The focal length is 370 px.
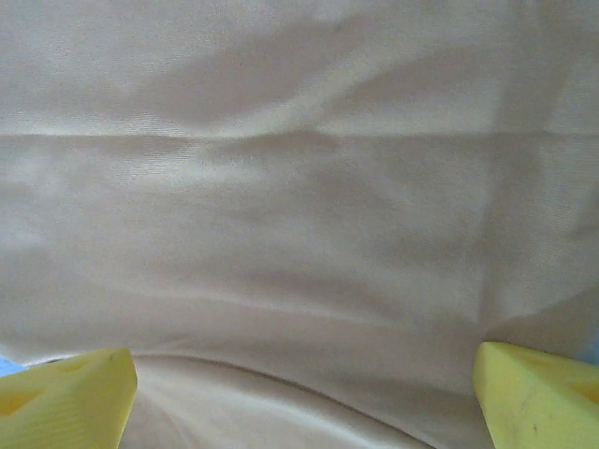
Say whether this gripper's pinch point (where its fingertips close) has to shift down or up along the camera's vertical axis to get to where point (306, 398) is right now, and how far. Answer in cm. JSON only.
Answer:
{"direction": "down", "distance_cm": 2.0}

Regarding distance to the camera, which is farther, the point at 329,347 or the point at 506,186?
the point at 329,347

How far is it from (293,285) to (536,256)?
6.3cm

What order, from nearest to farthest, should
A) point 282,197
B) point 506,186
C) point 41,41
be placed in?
point 506,186
point 282,197
point 41,41

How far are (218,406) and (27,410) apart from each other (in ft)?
0.256

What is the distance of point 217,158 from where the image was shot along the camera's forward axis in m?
0.110

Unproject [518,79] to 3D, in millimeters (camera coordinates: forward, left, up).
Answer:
(78, -47, 31)

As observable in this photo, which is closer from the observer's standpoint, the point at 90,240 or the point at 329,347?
the point at 329,347

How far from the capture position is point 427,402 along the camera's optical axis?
0.334 feet

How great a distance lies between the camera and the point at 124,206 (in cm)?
12.8

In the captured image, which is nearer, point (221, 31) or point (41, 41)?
point (221, 31)

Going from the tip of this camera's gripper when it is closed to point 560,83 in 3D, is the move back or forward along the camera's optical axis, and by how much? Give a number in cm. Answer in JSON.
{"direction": "back", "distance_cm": 1.8}

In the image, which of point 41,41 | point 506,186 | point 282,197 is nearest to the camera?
point 506,186

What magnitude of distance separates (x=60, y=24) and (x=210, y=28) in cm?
6.0

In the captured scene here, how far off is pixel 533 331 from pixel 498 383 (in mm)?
16

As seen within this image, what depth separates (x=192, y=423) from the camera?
13.6 centimetres

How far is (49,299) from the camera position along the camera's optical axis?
0.155 meters

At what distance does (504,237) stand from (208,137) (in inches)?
3.34

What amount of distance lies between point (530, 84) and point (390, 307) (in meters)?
0.062

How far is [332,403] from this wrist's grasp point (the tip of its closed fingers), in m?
0.030

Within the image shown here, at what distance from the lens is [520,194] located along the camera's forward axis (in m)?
0.083

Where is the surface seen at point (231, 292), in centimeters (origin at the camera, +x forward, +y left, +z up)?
(11.9, 2.2, -2.2)

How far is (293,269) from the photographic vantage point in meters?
0.109

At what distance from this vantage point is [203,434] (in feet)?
0.452

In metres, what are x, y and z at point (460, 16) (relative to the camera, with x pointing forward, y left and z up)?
(0.079, -0.035, 0.046)

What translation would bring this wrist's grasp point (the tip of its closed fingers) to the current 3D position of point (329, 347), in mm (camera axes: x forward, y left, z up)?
(16, -8, -1)

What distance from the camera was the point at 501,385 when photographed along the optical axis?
3.27 inches
